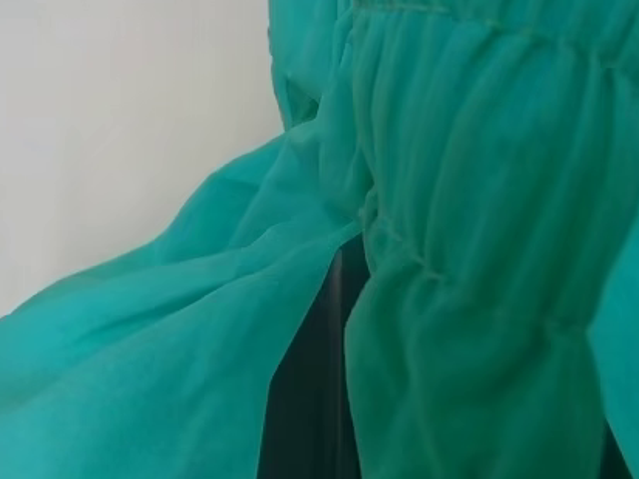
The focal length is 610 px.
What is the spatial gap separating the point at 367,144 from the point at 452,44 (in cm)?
1.7

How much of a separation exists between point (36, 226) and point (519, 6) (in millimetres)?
223

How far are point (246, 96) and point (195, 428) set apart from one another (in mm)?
150

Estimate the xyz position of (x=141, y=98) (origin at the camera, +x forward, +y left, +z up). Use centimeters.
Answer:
(24.2, 7.0, 5.7)

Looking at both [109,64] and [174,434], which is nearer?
[174,434]

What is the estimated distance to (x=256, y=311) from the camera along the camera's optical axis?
3.91 inches

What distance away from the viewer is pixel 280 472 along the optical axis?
63mm

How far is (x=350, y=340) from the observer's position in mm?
67

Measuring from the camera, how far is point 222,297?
0.350 feet

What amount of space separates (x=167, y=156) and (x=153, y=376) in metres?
0.137

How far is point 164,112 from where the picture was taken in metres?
0.236

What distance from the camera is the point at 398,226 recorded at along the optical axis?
0.068 meters

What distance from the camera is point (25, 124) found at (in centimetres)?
26.1

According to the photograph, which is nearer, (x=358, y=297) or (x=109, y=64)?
(x=358, y=297)

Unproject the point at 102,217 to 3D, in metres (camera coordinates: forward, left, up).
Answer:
(0.230, 0.080, 0.009)

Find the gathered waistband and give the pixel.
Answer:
[477,206]

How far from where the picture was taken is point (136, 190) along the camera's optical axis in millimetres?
229
